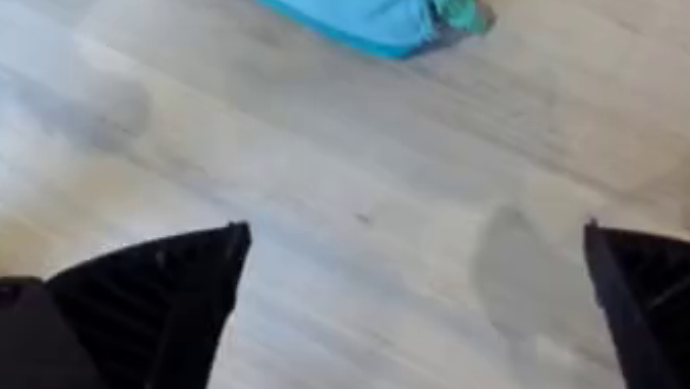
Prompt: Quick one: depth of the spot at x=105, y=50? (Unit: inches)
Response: Roughly 21.0 inches.

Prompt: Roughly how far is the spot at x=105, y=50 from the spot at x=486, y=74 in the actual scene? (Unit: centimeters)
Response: Around 26.8 centimeters.

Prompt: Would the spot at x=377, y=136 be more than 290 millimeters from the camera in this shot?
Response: Yes

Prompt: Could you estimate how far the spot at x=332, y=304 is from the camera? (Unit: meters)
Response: Depth: 0.477 meters.

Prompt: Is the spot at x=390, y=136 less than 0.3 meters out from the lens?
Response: No

